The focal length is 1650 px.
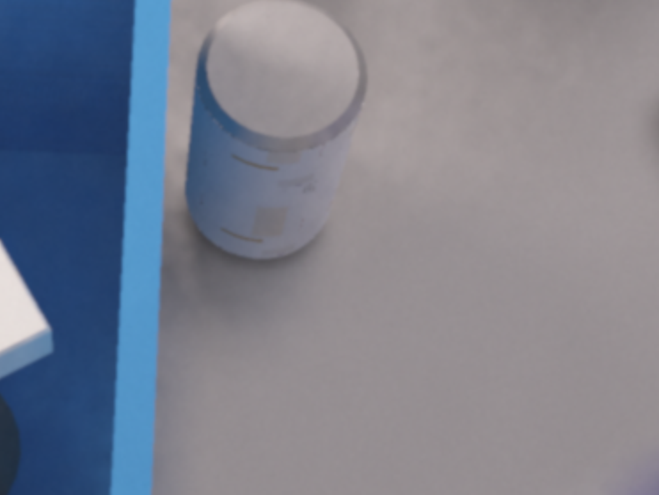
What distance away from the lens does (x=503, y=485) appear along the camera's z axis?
27.73 inches

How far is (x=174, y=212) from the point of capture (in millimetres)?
731

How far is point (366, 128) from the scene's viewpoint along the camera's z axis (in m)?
0.757

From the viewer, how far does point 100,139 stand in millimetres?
719

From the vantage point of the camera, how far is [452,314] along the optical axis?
729 millimetres

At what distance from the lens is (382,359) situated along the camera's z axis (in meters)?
0.718
